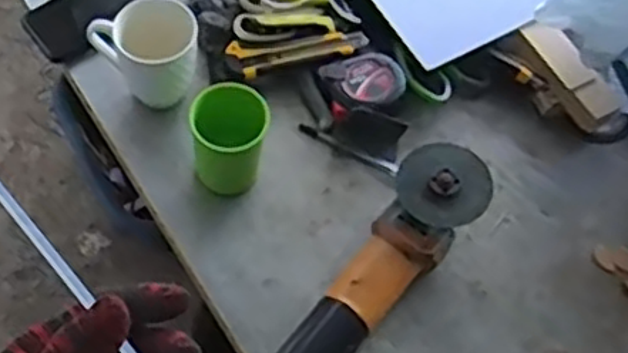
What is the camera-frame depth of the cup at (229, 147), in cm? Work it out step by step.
Opposite edges: (229, 82), (229, 198)
True size across the line of sight ~ 11.7 cm
Size in the image = 198 - 82 = 116 px
Focal length ~ 810 px
Depth = focal length * true size / size in the image = 810 * 11.7 / 116 = 81.7 cm
